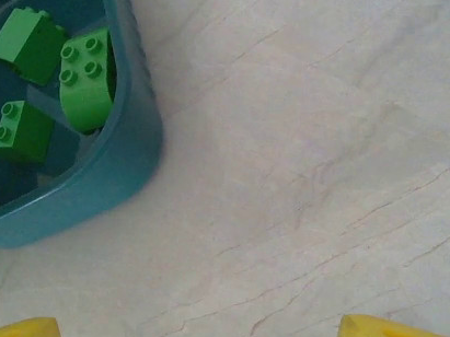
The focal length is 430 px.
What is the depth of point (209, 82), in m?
0.26
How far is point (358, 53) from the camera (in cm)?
22.4
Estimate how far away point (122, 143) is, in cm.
19.9
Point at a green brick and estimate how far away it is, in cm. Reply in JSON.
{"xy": [22, 136], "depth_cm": 26.6}
